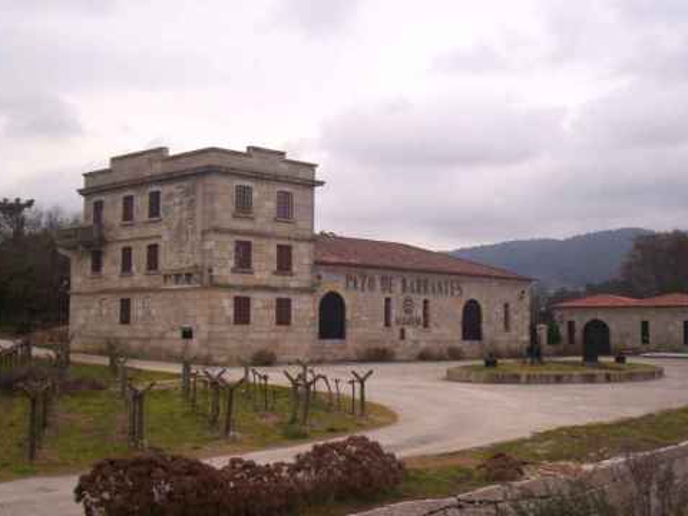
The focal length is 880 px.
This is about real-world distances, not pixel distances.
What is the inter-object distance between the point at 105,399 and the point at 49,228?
51.3 m

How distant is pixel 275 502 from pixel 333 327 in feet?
105

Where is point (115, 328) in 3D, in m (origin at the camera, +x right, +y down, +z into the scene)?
(-10.21, 3.17, 39.76)

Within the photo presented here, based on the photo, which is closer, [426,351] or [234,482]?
[234,482]

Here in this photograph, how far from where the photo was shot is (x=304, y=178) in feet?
128

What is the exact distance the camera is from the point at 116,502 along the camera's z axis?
811 cm

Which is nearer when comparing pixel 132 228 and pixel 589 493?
pixel 589 493

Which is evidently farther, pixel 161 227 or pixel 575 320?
pixel 575 320

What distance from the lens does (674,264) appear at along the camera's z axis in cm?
7551

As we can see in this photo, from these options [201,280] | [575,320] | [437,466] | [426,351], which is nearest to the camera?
[437,466]

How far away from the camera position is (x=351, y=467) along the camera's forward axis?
940 centimetres

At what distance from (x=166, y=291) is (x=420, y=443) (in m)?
24.2

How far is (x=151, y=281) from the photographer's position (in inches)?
1517

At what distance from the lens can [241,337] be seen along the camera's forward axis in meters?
36.5

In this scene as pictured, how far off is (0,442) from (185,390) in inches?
270

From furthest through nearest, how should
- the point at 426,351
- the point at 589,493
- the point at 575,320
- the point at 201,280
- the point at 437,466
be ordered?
the point at 575,320
the point at 426,351
the point at 201,280
the point at 437,466
the point at 589,493

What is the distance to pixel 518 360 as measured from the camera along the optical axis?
43184 millimetres

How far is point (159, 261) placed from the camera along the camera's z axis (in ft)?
126

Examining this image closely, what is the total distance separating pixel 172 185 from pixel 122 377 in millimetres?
18261

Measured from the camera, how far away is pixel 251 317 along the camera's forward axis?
3706 cm

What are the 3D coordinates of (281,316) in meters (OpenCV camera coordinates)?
(-2.69, 2.51, 38.14)

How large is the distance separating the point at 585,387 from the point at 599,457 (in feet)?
51.2

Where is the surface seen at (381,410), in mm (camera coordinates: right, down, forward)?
(878, 3524, 20278)
